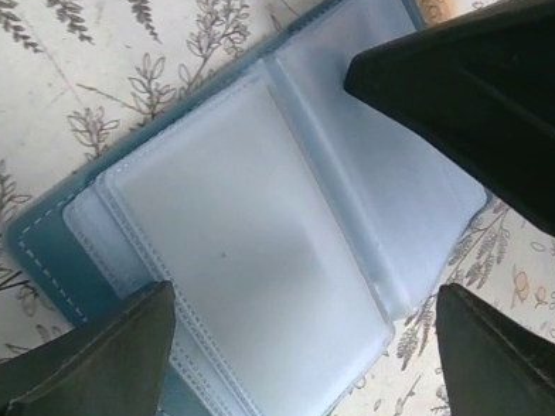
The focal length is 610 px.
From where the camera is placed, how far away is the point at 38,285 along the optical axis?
140 millimetres

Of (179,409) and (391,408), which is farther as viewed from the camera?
(391,408)

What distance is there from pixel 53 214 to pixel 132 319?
0.037 metres

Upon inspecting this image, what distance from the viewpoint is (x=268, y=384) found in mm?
173

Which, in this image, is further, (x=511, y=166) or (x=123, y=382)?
(x=511, y=166)

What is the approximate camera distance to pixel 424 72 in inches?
6.69

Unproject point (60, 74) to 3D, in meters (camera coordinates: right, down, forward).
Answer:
(-0.050, -0.031, 0.143)

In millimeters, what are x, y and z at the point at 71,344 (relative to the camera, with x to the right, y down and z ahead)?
(-34, 23, 102)

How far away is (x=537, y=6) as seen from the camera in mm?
141

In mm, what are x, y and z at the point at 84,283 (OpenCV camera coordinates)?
(-45, 18, 144)

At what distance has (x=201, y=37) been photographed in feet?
0.546

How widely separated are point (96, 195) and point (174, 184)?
2.1 centimetres

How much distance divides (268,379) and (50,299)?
0.065 metres

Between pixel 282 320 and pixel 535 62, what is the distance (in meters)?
0.098

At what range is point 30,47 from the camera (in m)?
0.139

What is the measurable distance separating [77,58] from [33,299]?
5.6 cm

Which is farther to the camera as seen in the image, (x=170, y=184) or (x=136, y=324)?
(x=170, y=184)

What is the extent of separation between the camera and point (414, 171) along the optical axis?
21.5cm

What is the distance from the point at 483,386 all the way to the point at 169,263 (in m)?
0.083

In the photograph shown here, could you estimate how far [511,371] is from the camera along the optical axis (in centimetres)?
9.2

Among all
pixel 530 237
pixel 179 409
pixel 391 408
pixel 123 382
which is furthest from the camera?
pixel 530 237

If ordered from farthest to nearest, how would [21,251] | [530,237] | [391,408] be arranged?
1. [530,237]
2. [391,408]
3. [21,251]

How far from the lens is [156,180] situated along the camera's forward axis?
0.509 feet
